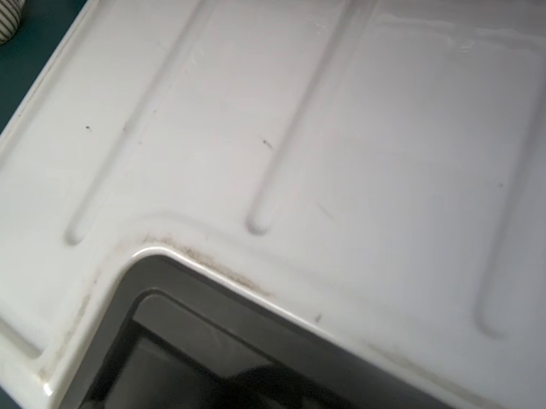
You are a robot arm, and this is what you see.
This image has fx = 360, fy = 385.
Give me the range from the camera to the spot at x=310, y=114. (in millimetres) It's roughly 128 millimetres from the lens.
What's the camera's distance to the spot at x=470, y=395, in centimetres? The spot at x=470, y=395 sits about 9.5 centimetres away.
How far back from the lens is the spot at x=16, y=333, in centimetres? Estimated at 11.0 centimetres.
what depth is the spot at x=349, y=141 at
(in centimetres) It's roughly 12.3 centimetres from the lens.
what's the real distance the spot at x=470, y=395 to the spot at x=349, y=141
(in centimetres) That's roughly 6.9 centimetres.
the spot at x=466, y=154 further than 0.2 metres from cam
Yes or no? No
